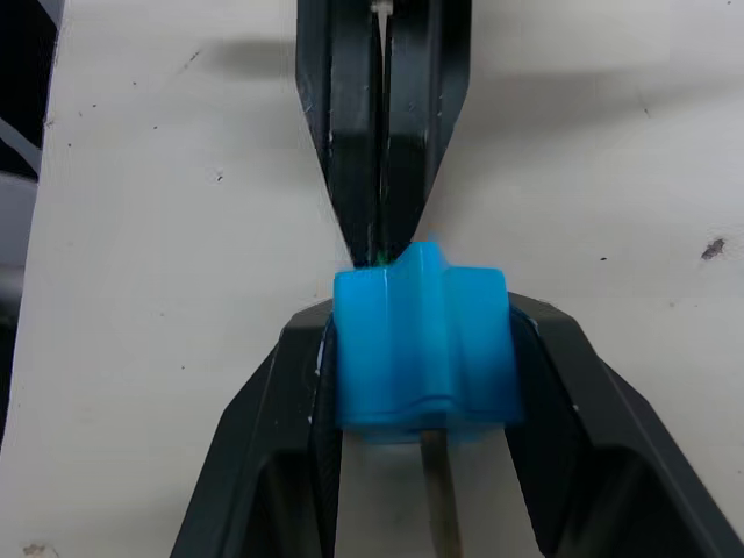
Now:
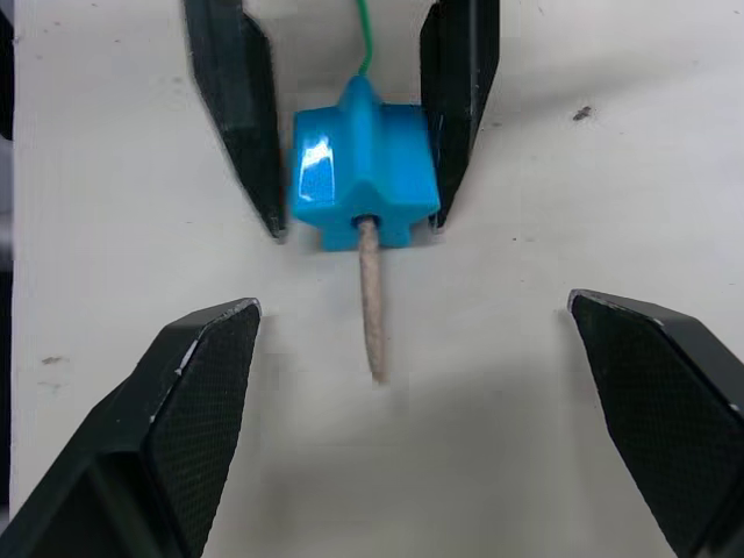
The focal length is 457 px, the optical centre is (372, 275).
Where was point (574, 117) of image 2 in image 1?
[704, 254]
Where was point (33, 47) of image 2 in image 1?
[62, 126]
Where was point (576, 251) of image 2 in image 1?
[713, 444]
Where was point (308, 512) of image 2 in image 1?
out of view
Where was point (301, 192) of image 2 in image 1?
moved
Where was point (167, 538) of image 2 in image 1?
on the gripper
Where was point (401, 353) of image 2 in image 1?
out of view
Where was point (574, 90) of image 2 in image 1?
[700, 214]
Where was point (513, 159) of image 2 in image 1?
[625, 306]
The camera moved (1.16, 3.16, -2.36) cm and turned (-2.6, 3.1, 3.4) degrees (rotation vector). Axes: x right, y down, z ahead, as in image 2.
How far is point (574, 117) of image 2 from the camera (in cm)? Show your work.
Match in image 1: (704, 254)
Lens distortion: small
With the camera's turn undone = (704, 254) rotated by (2.6, -3.1, -3.4) degrees = (667, 216)
Parallax in y = 216 − 117 = 99 px
Pixels from centre = 216 − 275 = -59 px
Depth = (focal length × move down − pixels from centre × move ahead) ÷ parallax = (457 × 3.16 − (-59) × (-2.36)) ÷ 99 = (1444.12 − 139.24) ÷ 99 = 1304.88 ÷ 99 = 13.2 cm
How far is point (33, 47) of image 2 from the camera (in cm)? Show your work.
Match in image 1: (62, 126)
Lens distortion: small
With the camera's turn undone = (62, 126) rotated by (2.6, -3.1, -3.4) degrees = (10, 117)
Parallax in y = 117 − 47 = 70 px
Pixels from centre = 117 − 275 = -158 px
Depth = (focal length × move down − pixels from centre × move ahead) ÷ parallax = (457 × 3.16 − (-158) × (-2.36)) ÷ 70 = (1444.12 − 372.88) ÷ 70 = 1071.24 ÷ 70 = 15.3 cm
